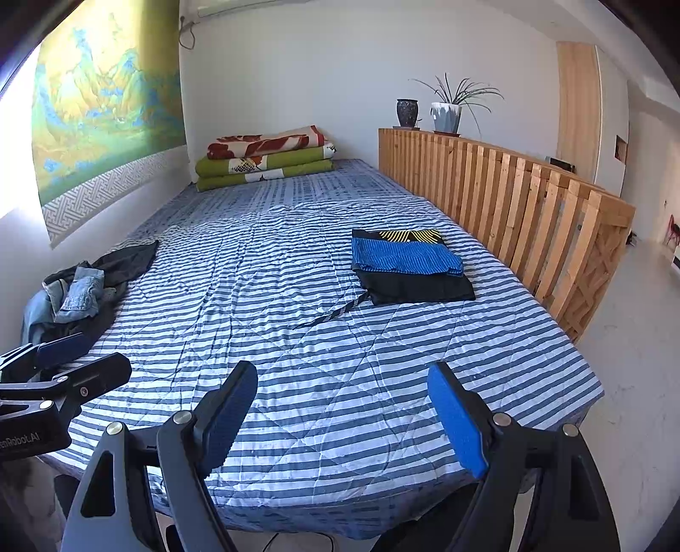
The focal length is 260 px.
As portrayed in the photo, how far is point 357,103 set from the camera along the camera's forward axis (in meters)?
1.595

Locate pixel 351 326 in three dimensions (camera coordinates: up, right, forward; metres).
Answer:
(-0.053, 0.016, 0.430)

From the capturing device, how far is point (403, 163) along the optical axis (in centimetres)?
112.8

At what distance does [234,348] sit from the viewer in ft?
1.314

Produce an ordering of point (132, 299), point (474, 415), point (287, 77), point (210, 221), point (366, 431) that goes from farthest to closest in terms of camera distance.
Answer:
1. point (287, 77)
2. point (210, 221)
3. point (132, 299)
4. point (366, 431)
5. point (474, 415)

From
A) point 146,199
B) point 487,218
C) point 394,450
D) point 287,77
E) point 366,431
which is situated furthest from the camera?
point 287,77

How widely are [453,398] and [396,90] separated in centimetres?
222.1

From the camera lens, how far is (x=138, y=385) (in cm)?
33.1

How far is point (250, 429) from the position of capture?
0.951ft

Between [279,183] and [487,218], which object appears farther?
[279,183]

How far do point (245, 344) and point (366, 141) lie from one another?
6.283 ft

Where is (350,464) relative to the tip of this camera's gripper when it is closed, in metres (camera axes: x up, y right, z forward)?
(-0.155, 0.009, 0.122)

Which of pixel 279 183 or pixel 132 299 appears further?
pixel 279 183

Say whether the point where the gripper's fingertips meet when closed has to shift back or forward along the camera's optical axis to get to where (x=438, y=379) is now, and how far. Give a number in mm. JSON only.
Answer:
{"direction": "back", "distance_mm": 20}

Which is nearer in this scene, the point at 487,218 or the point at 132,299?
the point at 132,299

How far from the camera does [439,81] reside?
1486 mm

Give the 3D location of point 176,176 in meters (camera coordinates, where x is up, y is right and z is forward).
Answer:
(0.840, -1.177, 1.460)

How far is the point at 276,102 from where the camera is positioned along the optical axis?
149.9 cm

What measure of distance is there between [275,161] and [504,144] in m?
2.156

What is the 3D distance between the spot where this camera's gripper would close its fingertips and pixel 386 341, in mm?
281

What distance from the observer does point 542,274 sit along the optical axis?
469 millimetres

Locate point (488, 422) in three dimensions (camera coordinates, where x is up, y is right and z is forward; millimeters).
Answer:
(-45, 52, 74)

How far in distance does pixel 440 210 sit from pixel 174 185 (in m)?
1.703

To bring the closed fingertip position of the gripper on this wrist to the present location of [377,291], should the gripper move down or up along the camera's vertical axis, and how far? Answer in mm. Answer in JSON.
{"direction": "up", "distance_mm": 43}

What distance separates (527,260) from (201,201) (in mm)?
1476

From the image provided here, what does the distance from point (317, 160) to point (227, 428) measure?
1590 millimetres

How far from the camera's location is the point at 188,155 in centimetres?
155.9
